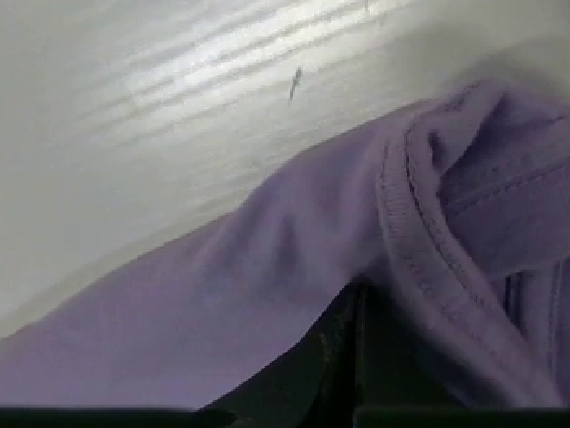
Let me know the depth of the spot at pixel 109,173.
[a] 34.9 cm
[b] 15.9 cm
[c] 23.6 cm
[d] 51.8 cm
b
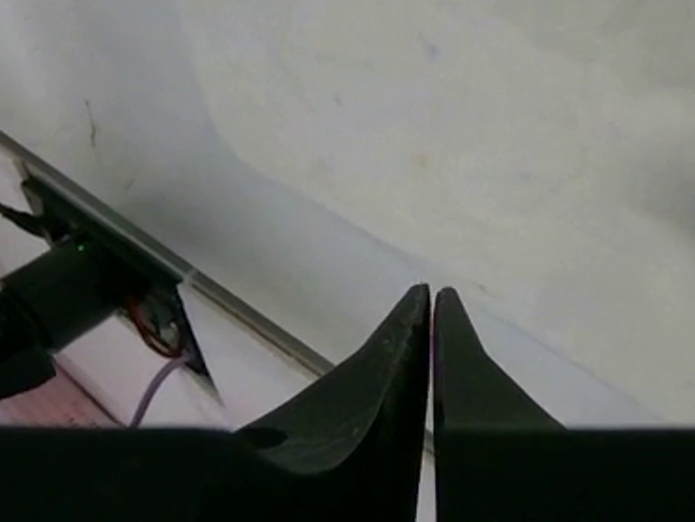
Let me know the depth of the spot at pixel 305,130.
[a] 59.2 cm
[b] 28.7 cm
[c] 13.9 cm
b
